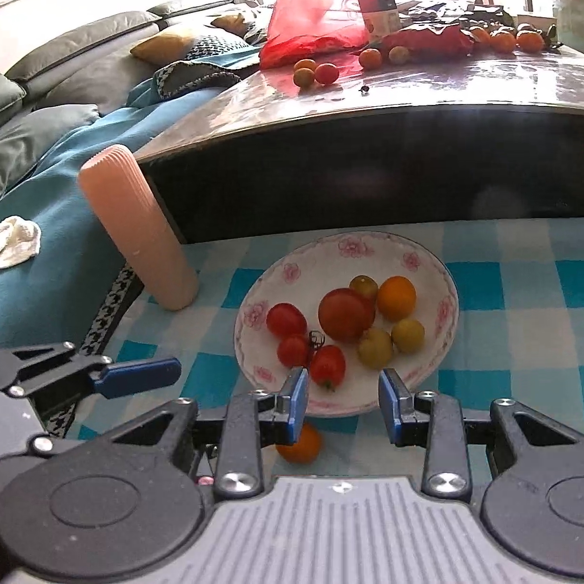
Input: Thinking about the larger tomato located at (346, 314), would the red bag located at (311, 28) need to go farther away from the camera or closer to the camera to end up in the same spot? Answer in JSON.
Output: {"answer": "closer"}
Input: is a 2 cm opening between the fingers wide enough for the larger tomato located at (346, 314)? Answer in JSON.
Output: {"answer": false}
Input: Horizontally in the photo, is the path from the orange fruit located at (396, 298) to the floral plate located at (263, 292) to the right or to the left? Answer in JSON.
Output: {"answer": "left"}
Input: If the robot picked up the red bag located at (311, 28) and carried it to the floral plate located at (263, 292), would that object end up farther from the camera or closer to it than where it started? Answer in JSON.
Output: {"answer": "closer"}
